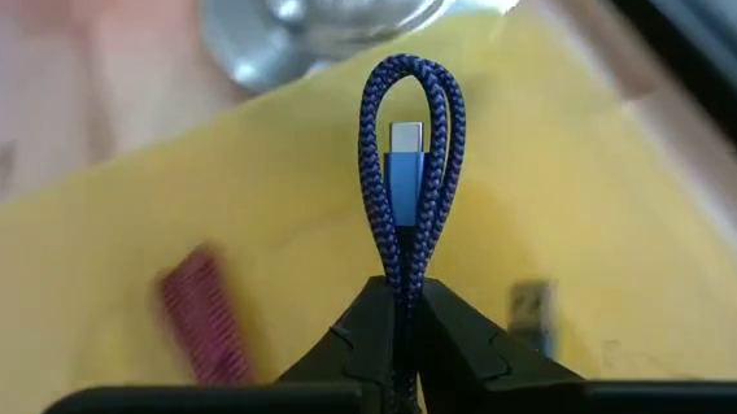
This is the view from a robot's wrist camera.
> How should the TCP move, along its own three axes, to reach the blue plug at [405, 261]?
Left by 0.2 cm, up by 1.5 cm and back by 0.8 cm.
